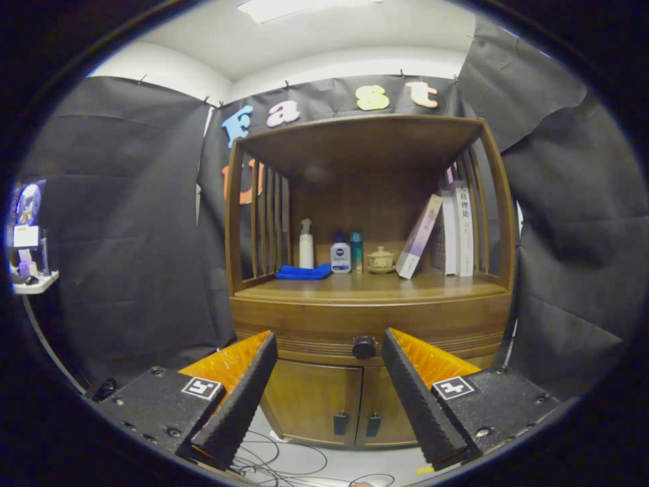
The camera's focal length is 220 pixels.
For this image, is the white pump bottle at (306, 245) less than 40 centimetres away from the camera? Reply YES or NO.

NO

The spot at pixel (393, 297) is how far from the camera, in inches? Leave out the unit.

14.9

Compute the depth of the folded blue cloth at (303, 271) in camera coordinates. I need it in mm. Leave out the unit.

686

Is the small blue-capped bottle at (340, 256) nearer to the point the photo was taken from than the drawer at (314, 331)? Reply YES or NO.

NO

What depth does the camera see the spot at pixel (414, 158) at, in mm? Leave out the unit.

576

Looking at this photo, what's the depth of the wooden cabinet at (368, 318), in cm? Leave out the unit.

36.5

